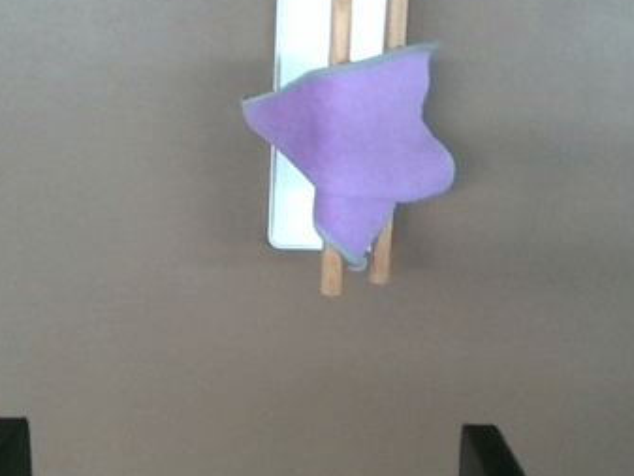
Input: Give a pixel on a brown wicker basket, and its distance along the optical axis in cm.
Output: No brown wicker basket in view, so I can't say.
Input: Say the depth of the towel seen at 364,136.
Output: about 48.6 cm
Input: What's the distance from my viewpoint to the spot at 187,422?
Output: about 66.7 cm
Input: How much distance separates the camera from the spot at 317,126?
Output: about 48.3 cm
